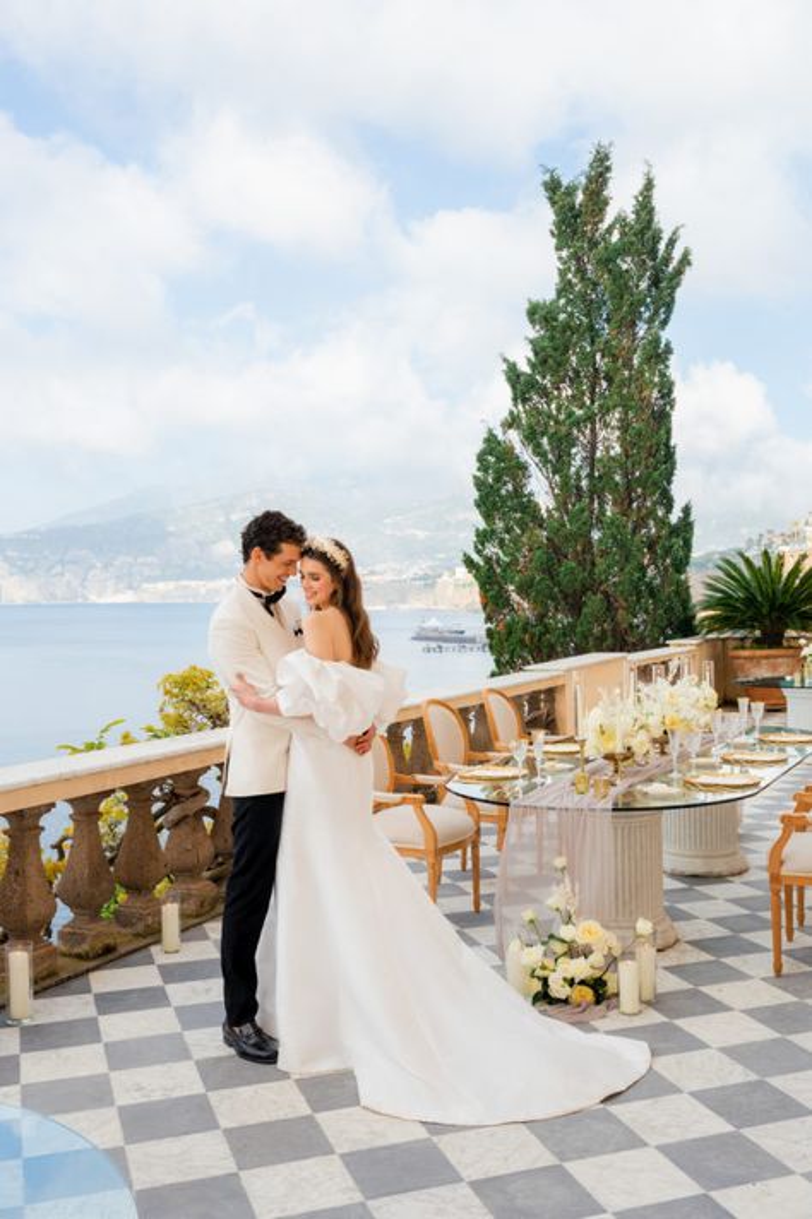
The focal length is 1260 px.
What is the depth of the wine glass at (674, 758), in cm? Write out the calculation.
Opposite edges: (676, 729), (674, 780)
True span ≈ 19.0 cm
Span in pixels = sqrt((676 - 674)^2 + (780 - 729)^2) = 51 px
Depth = focal length * true span / span in pixels = 1260 * 19.0 / 51 = 469.4 cm
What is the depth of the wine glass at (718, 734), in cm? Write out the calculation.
Opposite edges: (719, 708), (717, 760)
True span ≈ 22.4 cm
Span in pixels = sqrt((719 - 717)^2 + (760 - 708)^2) = 52 px
Depth = focal length * true span / span in pixels = 1260 * 22.4 / 52 = 542.8 cm
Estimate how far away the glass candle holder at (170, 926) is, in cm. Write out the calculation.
Opposite edges: (170, 899), (169, 954)
True span ≈ 20.2 cm
Span in pixels = sqrt((170 - 169)^2 + (954 - 899)^2) = 55 px
Depth = focal length * true span / span in pixels = 1260 * 20.2 / 55 = 462.8 cm
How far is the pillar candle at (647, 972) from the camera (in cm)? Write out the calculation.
Opposite edges: (647, 939), (646, 1004)
True span ≈ 20.6 cm
Span in pixels = sqrt((647 - 646)^2 + (1004 - 939)^2) = 65 px
Depth = focal length * true span / span in pixels = 1260 * 20.6 / 65 = 399.3 cm
